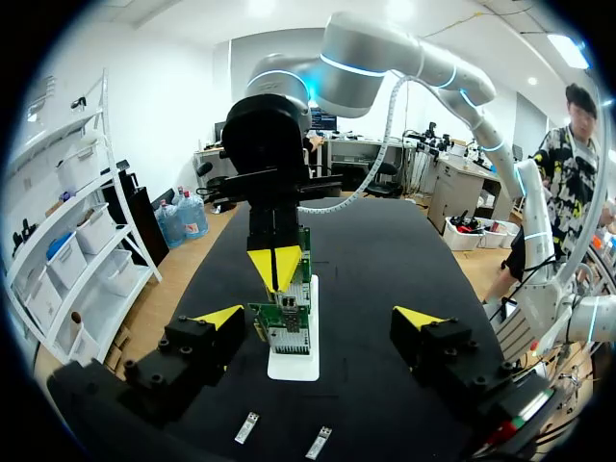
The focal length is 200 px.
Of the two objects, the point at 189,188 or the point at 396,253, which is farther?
the point at 189,188

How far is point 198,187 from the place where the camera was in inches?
99.49

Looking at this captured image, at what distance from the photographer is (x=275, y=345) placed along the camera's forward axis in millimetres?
239

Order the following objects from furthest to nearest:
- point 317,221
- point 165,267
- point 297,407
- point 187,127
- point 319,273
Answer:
point 187,127
point 165,267
point 317,221
point 319,273
point 297,407

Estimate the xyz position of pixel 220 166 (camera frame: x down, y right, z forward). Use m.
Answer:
(-1.135, -1.576, 2.909)

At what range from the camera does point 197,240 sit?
1.800 m

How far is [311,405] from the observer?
0.707 feet

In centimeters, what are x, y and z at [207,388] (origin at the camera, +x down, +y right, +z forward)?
(24.4, -17.5, 21.8)

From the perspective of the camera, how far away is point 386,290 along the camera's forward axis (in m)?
0.401

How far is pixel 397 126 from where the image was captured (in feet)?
8.243

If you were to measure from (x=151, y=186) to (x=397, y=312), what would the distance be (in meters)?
2.472

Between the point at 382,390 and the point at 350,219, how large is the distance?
19.70 inches

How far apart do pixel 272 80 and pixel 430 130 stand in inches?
92.36

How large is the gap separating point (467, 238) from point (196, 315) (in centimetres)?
205.1

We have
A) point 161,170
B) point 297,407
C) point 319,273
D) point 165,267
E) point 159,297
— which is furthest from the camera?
point 161,170

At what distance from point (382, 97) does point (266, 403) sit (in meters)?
3.174

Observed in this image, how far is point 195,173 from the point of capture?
240.9 centimetres

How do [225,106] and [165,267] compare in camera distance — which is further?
[225,106]

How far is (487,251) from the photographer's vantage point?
1.580 m

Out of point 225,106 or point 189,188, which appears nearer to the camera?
point 189,188

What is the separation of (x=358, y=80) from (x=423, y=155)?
2.577m

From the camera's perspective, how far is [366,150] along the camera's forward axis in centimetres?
263.9

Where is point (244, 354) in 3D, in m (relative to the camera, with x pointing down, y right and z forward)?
(0.200, -0.121, 0.282)
